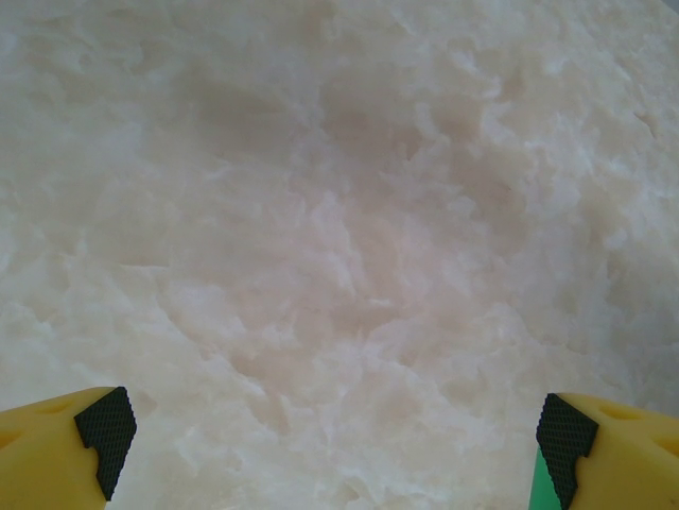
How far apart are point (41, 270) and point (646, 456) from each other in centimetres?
23.4

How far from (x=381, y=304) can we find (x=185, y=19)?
0.646 feet

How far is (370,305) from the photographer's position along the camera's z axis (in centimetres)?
24.7

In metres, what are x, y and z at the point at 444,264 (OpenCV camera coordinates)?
(0.071, 0.003, 0.265)

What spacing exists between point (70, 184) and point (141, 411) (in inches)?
4.67

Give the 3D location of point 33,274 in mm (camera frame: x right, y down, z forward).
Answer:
(-144, 8, 198)

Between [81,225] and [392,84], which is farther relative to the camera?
[392,84]

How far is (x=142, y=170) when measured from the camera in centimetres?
21.7

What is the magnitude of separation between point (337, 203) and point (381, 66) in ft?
0.315

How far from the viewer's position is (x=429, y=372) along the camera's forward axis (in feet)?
0.834

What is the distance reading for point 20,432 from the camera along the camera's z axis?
2.79 inches

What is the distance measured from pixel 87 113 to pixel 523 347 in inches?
11.55

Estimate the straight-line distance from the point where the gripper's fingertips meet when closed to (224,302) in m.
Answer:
0.142

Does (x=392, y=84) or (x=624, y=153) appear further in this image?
(x=624, y=153)

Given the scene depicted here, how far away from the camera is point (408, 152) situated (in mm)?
265

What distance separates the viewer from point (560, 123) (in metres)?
0.305

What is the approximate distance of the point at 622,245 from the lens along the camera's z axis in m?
0.312

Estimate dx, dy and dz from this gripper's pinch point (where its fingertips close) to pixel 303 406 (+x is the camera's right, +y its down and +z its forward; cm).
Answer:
(-1.7, 4.7, 13.6)

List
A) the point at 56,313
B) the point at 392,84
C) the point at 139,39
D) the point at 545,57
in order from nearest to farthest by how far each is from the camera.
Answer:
1. the point at 56,313
2. the point at 139,39
3. the point at 392,84
4. the point at 545,57

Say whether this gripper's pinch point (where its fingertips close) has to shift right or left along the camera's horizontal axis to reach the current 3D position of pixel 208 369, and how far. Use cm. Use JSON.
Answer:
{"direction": "left", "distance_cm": 6.6}

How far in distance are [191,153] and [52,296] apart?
0.099m

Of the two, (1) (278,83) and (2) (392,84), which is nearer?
(1) (278,83)

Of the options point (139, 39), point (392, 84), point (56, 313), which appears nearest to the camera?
point (56, 313)

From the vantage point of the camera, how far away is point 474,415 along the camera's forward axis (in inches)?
10.26

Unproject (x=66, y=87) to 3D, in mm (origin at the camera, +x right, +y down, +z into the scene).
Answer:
(-136, -87, 210)

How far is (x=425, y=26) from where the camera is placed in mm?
279

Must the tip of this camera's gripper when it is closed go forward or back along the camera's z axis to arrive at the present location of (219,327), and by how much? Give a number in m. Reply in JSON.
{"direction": "forward", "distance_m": 0.127}
